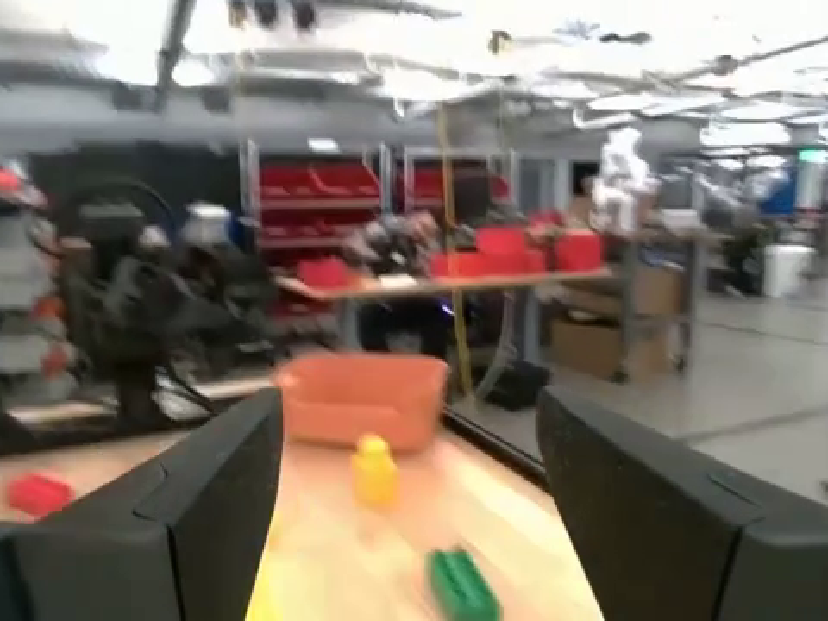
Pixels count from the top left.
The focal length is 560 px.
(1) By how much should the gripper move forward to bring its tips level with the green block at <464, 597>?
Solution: 6.9 in
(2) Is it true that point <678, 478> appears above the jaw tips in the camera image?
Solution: no
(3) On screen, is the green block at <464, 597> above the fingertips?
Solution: no
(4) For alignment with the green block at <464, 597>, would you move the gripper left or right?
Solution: right
